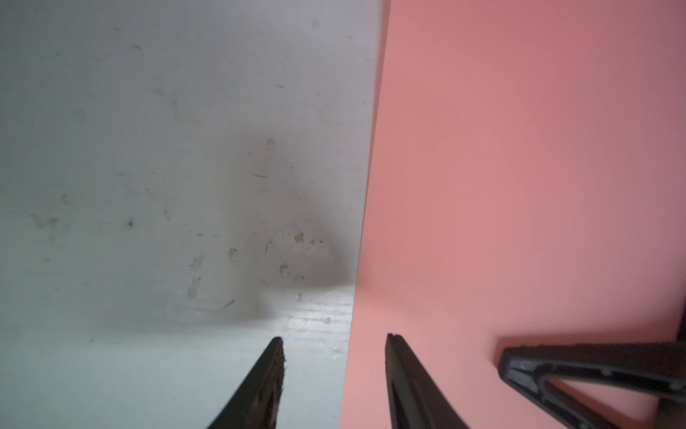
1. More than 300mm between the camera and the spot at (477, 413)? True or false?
false
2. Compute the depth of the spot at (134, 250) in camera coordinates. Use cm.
approx. 9cm
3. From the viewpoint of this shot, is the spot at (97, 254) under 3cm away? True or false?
false
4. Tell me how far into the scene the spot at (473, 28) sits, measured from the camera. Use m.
approx. 0.10m
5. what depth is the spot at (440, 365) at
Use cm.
approx. 13cm
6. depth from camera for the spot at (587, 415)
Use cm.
approx. 12cm
